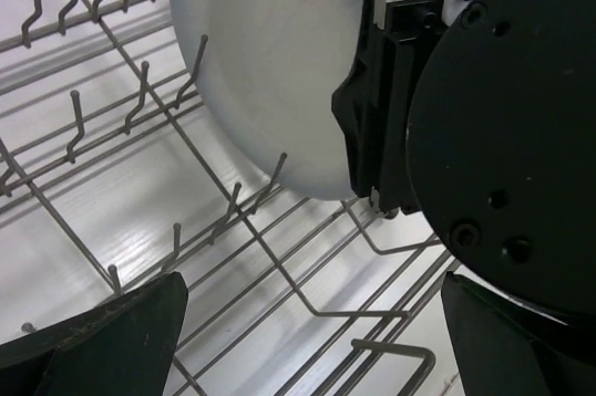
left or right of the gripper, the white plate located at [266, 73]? left
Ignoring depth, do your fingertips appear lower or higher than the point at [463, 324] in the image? higher
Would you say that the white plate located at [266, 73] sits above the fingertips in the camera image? yes
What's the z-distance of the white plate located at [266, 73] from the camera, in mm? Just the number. 288
